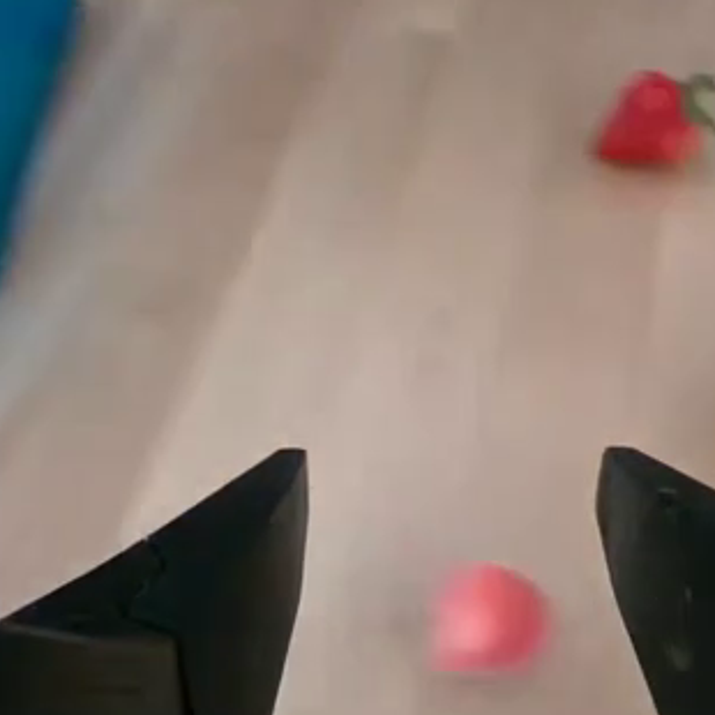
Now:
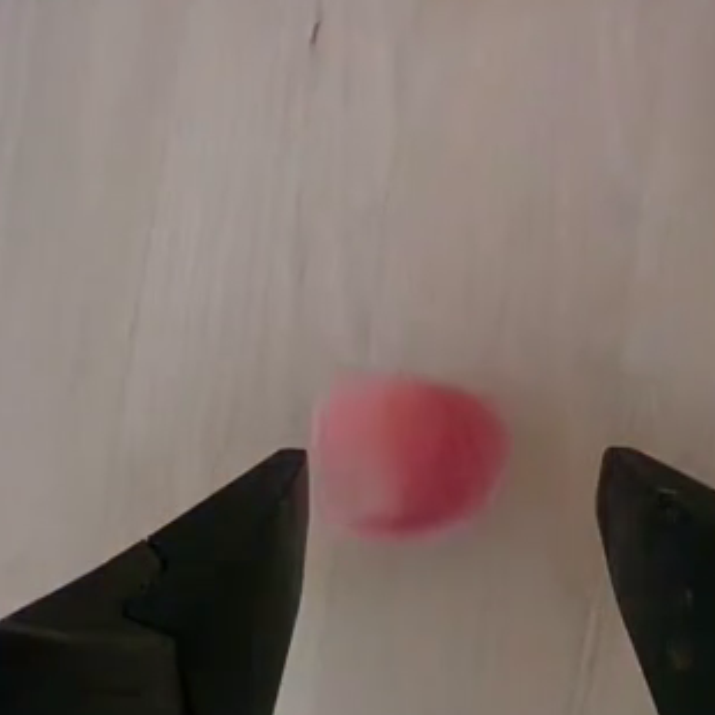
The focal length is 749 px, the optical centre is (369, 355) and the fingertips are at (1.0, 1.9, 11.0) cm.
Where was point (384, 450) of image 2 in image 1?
[474, 606]
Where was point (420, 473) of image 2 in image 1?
[498, 624]
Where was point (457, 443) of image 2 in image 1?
[519, 614]
